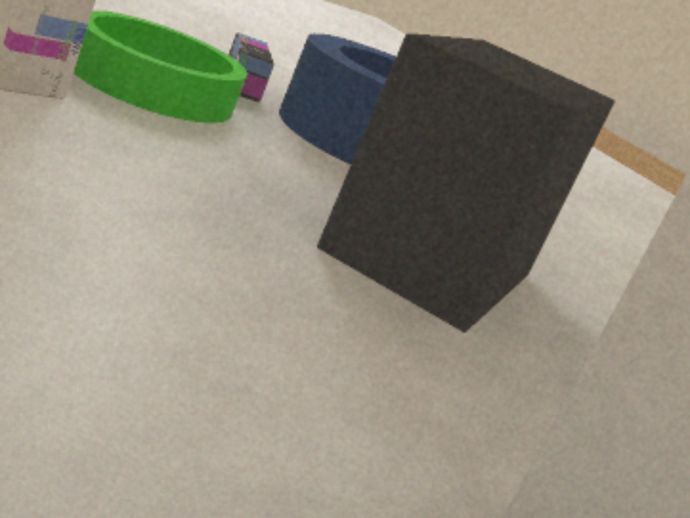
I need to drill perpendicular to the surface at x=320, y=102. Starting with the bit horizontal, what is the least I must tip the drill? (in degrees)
0 degrees.
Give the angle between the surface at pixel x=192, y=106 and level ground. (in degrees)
90 degrees.
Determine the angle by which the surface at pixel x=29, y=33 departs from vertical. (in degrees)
0 degrees.
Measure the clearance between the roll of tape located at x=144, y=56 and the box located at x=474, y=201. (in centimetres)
10.5 centimeters.
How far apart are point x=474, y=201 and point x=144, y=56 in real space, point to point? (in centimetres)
19.2 centimeters.
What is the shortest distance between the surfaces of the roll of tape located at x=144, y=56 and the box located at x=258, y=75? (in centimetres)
1.4 centimeters.
